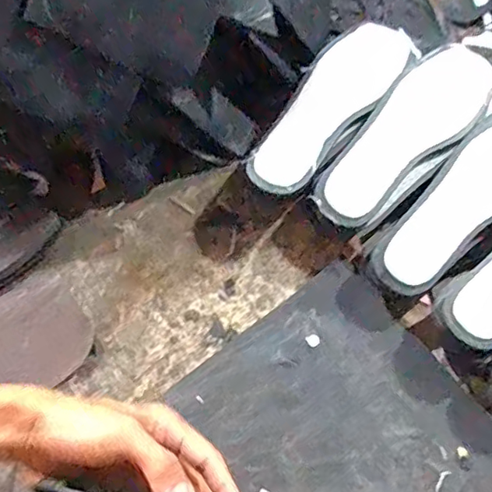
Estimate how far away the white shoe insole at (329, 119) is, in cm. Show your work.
Edges: (388, 26), (261, 190)
Real size ~ 22.6 cm
Apparent size = sqrt((388 - 261)**2 + (190 - 26)**2) = 207 px
Focal length ~ 550 px
Depth = focal length * real size / apparent size = 550 * 22.6 / 207 = 60.0 cm
